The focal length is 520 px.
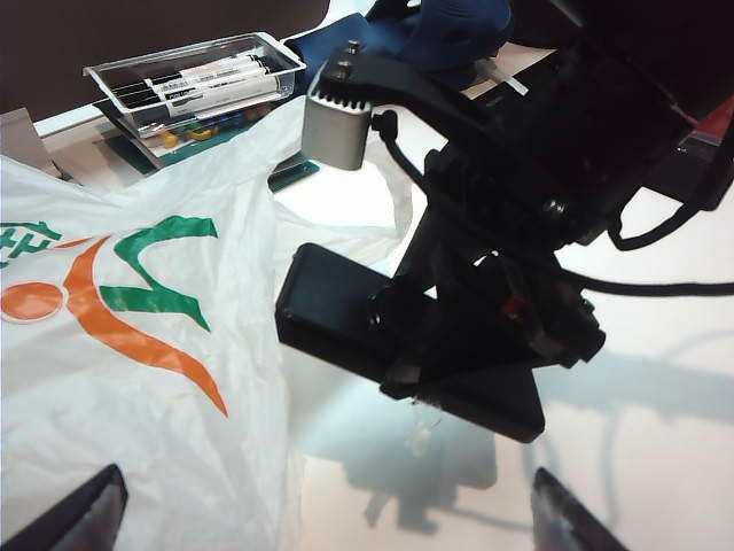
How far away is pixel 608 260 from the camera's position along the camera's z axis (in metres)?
0.440

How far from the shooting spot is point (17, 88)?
1.568ft

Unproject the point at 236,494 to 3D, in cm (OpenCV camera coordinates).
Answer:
(-4.0, 6.2, 14.8)

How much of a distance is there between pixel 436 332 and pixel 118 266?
12.1 centimetres

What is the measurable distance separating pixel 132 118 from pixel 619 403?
0.429 m

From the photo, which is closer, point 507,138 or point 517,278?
point 517,278

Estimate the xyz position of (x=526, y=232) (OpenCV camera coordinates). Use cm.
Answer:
(5.7, -1.7, 19.8)

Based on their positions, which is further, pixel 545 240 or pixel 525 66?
pixel 525 66

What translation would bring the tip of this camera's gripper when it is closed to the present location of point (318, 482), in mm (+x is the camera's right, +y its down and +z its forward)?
(-24, 78, 200)

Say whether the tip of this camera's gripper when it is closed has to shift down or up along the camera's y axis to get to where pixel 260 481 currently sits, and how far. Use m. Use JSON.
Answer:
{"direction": "down", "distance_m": 0.024}

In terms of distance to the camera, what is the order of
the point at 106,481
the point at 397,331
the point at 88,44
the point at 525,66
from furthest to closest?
the point at 525,66
the point at 88,44
the point at 397,331
the point at 106,481

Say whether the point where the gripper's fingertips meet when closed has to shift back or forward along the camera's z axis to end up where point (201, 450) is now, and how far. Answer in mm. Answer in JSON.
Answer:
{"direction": "forward", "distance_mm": 57}

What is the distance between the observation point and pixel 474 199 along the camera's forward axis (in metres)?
0.211

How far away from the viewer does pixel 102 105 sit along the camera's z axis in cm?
49.8

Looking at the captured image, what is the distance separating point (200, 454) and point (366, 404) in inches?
7.45

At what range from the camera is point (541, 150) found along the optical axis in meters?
0.193

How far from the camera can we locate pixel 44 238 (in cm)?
21.7

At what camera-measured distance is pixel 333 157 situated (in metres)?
0.191

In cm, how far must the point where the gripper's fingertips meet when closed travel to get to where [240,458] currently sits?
7.3

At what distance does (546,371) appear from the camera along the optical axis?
35.6 centimetres

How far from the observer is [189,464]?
14.6 centimetres

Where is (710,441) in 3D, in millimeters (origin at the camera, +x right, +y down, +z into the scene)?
(206, 102, 323)

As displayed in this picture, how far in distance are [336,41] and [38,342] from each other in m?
0.530

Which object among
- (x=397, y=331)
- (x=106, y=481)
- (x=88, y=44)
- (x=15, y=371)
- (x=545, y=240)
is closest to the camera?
(x=106, y=481)

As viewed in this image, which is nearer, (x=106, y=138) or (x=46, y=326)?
(x=46, y=326)

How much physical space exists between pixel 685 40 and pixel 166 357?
0.636 feet

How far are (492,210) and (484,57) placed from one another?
1.653 feet
